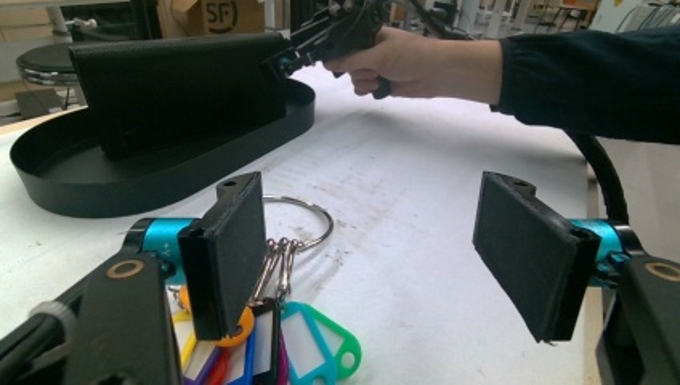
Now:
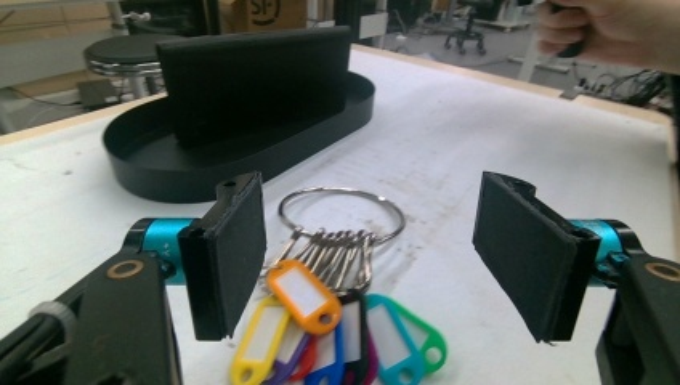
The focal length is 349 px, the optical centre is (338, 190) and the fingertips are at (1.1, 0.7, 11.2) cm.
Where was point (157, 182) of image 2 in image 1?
[77, 196]
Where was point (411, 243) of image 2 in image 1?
[339, 248]
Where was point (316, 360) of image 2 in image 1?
[227, 373]
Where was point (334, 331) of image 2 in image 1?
[245, 343]
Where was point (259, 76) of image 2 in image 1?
[189, 83]
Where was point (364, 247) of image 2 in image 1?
[285, 255]
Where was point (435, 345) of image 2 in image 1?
[349, 350]
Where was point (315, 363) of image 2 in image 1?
[225, 377]
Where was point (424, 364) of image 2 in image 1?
[338, 370]
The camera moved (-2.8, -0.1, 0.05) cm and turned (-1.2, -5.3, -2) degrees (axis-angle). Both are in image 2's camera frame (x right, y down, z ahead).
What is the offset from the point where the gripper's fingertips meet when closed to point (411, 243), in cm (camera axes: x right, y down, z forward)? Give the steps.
Same point in image 1: (339, 248)
Lens distortion: small
Without the rotation = (339, 248) rotated by (1.2, 5.3, 2) degrees = (369, 241)
Disparity in x = 369 - 411 = -42 px
Pixels from centre = 369 - 338 = 31 px
Depth = (focal length × move right - pixels from centre × move ahead) / disparity = (349 × (-2.8) - 31 × 0.05) / (-42) = (-977.2 - 1.55) / (-42) = -978.75 / (-42) = 23.3 cm
Right of the camera = (x - centre x) × depth / focal length = (411 - 338) × 23.3 / 349 = 4.9 cm
Down from the camera = (y - centre y) × depth / focal length = (243 - 190) × 23.3 / 349 = 3.5 cm
Offset = (right, down, depth) - fingertips = (4.9, 3.5, 23.3) - (1.1, 0.7, 11.2) = (3.8, 2.8, 12.1) cm
Between the fingers? no
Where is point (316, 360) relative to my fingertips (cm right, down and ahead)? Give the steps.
Same point in image 1: (227, 373)
Lens distortion: small
Without the rotation = (227, 373) rotated by (1.2, 5.3, 2) degrees = (257, 356)
Disparity in x = 257 - 316 = -59 px
Pixels from centre = 257 - 338 = -81 px
Depth = (focal length × move right - pixels from centre × move ahead) / disparity = (349 × (-2.8) - (-81) × 0.05) / (-59) = (-977.2 - (-4.05)) / (-59) = -973.15 / (-59) = 16.5 cm
Right of the camera = (x - centre x) × depth / focal length = (316 - 338) × 16.5 / 349 = -1.0 cm
Down from the camera = (y - centre y) × depth / focal length = (360 - 190) × 16.5 / 349 = 8.0 cm
Offset = (right, down, depth) - fingertips = (-1.0, 8.0, 16.5) - (1.1, 0.7, 11.2) = (-2.1, 7.3, 5.3) cm
Between the fingers? no
